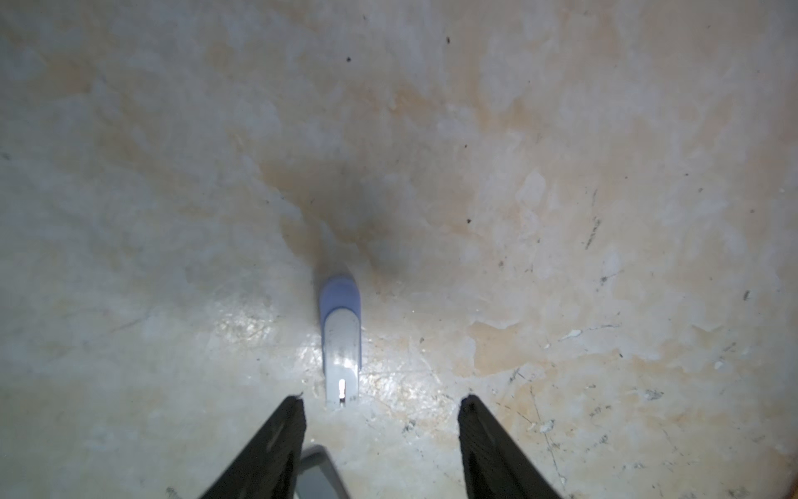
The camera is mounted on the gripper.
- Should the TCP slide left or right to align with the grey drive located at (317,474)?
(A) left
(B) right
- A
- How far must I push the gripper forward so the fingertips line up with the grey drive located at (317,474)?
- 15 millimetres
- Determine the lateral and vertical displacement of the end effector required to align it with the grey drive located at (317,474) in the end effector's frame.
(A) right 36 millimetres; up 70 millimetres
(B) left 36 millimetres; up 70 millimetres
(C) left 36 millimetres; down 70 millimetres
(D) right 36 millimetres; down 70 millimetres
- C
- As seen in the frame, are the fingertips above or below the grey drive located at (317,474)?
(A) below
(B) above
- B
